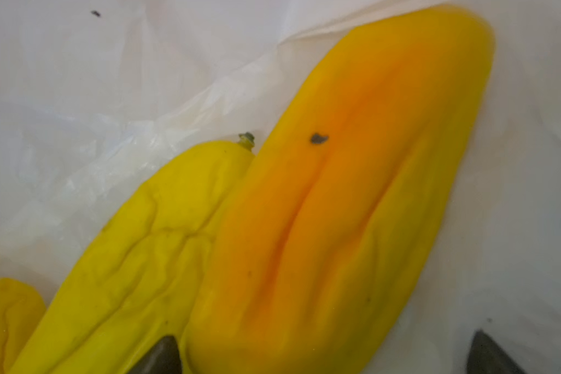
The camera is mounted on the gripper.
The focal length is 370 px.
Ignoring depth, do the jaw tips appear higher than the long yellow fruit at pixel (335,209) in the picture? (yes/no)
No.
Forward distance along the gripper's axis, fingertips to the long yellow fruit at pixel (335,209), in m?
0.019 metres.
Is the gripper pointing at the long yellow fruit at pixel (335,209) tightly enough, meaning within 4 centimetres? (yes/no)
Yes.
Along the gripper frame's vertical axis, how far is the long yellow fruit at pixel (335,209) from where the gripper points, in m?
0.028 metres up.
